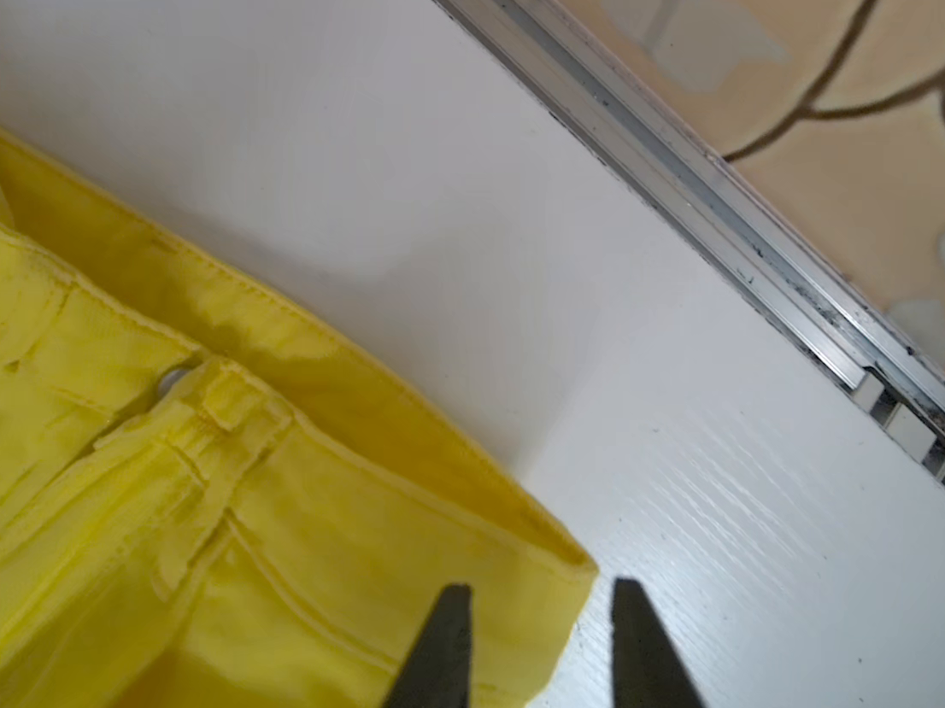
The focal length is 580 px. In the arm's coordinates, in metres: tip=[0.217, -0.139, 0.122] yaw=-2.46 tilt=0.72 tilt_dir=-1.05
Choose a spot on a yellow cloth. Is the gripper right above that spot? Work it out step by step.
Yellow cloth: at (61, 588)
Where the gripper would land: (489, 526)
Offset right in the picture ≈ -0.118 m
Offset up in the picture ≈ -0.009 m
Picture right, in the arm's axes = (cos(yaw), sin(yaw)) = (cos(-2.46), sin(-2.46)) = (-0.777, -0.630)
Picture up, in the arm's axes = (-sin(yaw), cos(yaw)) = (0.630, -0.777)
Move = offset right × picture right + offset up × picture up = -0.118 × (-0.777, -0.630) + (-0.009) × (0.630, -0.777) = (0.086, 0.081) m
Target = tip + move = (0.217, -0.139) + (0.086, 0.081) = (0.303, -0.058) m
Distance to move = √(0.086² + 0.081²) = 0.118 m
Lined up (within 0.02 m)? 0.118 ≥ 0.02, so no
